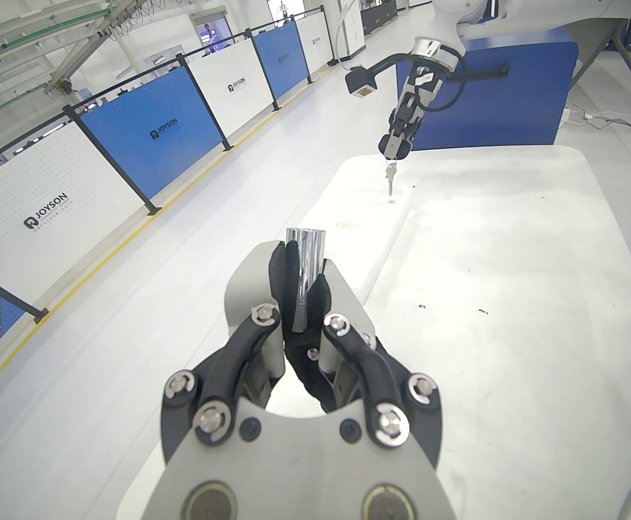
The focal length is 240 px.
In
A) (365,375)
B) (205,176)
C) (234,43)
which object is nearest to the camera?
(365,375)

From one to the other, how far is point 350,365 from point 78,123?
308.5cm

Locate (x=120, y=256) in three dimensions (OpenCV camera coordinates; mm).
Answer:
(-1775, -74, 2242)

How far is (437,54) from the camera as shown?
0.326 m

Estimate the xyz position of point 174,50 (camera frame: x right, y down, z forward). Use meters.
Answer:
(-2.347, -3.931, 4.050)

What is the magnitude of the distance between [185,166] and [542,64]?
129.67 inches

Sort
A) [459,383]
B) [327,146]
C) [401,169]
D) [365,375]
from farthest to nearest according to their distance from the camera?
[327,146] > [401,169] > [459,383] > [365,375]

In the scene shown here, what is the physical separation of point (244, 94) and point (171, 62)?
1.123 m

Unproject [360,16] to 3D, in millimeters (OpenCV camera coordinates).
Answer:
(1279, -5431, 4794)

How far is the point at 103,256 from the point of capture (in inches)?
92.81

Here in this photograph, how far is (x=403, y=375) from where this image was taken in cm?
7.7

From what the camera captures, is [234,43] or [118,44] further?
[118,44]

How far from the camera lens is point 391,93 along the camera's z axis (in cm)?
286.2

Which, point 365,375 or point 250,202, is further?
point 250,202

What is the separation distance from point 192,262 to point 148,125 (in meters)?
1.861

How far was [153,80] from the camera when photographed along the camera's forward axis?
7.967 feet

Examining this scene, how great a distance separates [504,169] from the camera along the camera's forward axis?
51.9 cm

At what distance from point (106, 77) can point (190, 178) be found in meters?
2.969

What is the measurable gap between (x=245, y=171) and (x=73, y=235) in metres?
1.796

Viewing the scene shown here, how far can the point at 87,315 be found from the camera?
1761 millimetres

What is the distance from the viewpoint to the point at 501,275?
1.176 feet

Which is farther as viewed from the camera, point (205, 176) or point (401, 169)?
point (205, 176)

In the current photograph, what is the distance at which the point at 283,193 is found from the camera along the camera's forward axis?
2.028m
